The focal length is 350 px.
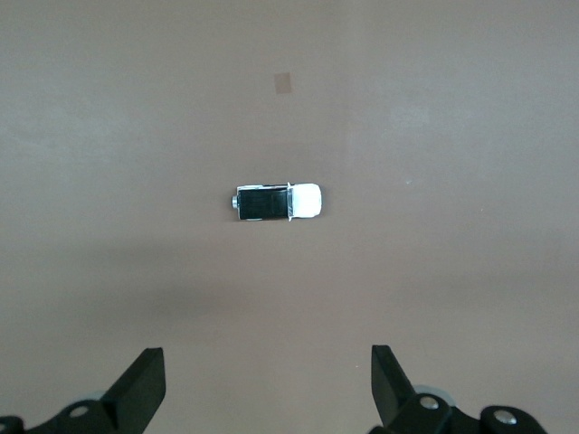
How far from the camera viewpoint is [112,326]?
1.886 feet

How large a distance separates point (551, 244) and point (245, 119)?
0.533 metres

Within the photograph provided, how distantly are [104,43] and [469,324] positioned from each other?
0.724 m

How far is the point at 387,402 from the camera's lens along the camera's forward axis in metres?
0.125

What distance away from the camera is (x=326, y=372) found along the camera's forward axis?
594 millimetres

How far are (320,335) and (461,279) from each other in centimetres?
25.1

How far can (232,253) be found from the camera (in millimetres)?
562

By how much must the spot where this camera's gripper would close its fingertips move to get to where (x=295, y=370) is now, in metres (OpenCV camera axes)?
(0.015, 0.191, 0.428)

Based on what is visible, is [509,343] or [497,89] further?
[509,343]

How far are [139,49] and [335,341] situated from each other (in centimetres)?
54.9

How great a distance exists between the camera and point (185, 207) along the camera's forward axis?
550 mm

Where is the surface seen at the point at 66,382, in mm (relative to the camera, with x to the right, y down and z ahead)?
(-381, 272, 587)

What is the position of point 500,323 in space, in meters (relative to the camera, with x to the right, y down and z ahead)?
(0.352, 0.173, 0.587)

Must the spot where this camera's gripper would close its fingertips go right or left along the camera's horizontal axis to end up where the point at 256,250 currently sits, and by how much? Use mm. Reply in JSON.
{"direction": "left", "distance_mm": 47}

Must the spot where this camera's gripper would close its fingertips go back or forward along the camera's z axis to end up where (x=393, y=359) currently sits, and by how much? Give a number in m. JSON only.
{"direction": "back", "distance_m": 0.030}

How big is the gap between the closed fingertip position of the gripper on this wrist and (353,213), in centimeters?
41.3

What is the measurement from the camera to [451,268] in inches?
22.50

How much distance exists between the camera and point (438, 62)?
1.725ft

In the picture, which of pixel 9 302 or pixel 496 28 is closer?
pixel 496 28

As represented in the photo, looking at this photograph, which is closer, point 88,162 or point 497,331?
point 88,162

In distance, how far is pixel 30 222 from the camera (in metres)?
0.548

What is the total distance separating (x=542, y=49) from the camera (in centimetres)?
52.6

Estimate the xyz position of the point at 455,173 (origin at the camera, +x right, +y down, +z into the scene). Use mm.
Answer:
(257, -75, 550)

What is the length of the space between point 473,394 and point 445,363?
0.259ft

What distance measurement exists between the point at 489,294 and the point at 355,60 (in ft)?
1.428
